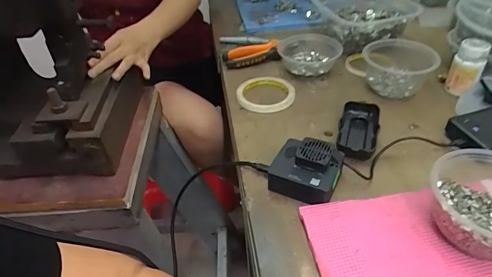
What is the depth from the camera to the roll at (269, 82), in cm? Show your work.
Edge pixels: (236, 94), (295, 94)
Actual span parallel to the image plane ≈ 10.2 cm
Apparent span = 295 - 236 = 59 px
Focal length ≈ 350 px
Depth = focal length * actual span / apparent span = 350 * 10.2 / 59 = 60.5 cm
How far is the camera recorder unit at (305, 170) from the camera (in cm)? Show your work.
Edge pixels: (275, 157), (338, 180)
Actual span parallel to the image plane ≈ 8.3 cm
Apparent span = sqrt((338 - 275)^2 + (180 - 157)^2) = 67 px
Depth = focal length * actual span / apparent span = 350 * 8.3 / 67 = 43.4 cm
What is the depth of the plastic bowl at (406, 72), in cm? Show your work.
Edge pixels: (363, 58), (440, 58)
Actual span parallel to the image plane ≈ 13.1 cm
Apparent span = 440 - 363 = 77 px
Depth = focal length * actual span / apparent span = 350 * 13.1 / 77 = 59.5 cm
